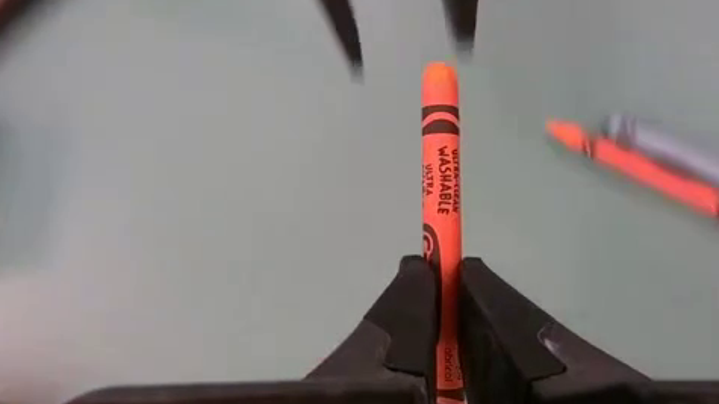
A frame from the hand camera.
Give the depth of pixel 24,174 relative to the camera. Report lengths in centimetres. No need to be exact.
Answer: About 46cm.
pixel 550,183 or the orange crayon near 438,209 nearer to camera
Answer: The orange crayon near 438,209, it seems.
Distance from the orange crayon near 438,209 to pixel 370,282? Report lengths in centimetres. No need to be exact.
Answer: Straight line: 18cm.
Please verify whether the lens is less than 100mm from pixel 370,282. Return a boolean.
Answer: false
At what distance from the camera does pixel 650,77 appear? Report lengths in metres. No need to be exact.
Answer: About 0.23m from the camera.
